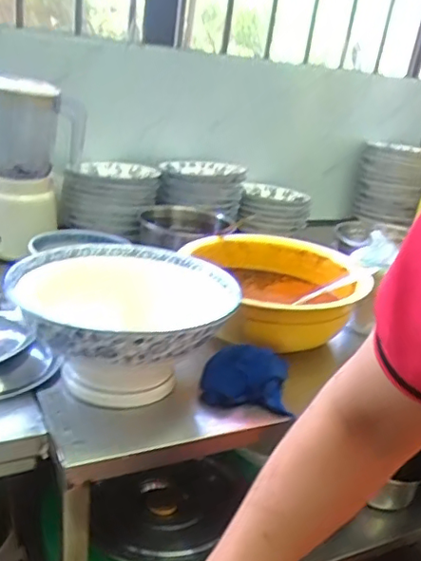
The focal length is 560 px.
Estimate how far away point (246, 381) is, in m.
0.728
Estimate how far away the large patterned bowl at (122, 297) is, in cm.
74.0
